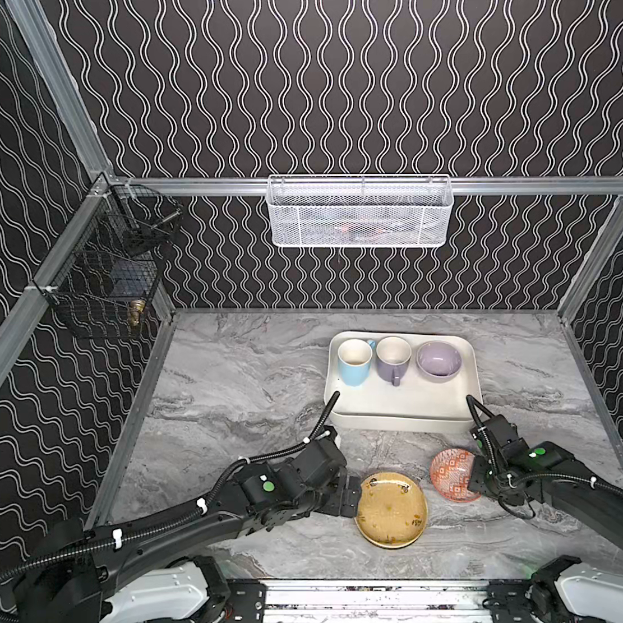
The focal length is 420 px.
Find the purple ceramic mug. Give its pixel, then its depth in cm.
(393, 352), 108.4 cm
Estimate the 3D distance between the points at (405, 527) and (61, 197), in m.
0.939
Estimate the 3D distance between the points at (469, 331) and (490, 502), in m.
0.486
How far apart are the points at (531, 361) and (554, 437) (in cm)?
22.0
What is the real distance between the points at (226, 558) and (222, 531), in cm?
35.4
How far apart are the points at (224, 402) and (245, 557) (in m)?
0.371
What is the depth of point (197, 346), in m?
1.151
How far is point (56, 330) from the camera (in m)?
0.792
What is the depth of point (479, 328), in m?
1.191
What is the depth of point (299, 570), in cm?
80.3
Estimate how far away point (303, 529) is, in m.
0.846
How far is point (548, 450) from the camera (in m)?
0.624
